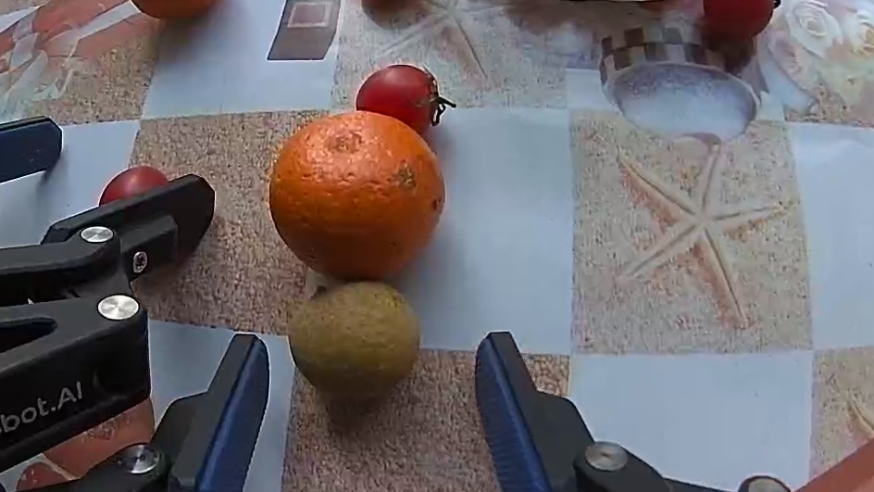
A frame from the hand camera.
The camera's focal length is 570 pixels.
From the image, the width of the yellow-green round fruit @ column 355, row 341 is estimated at 27 mm.
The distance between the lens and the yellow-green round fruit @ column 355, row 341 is 112 mm.
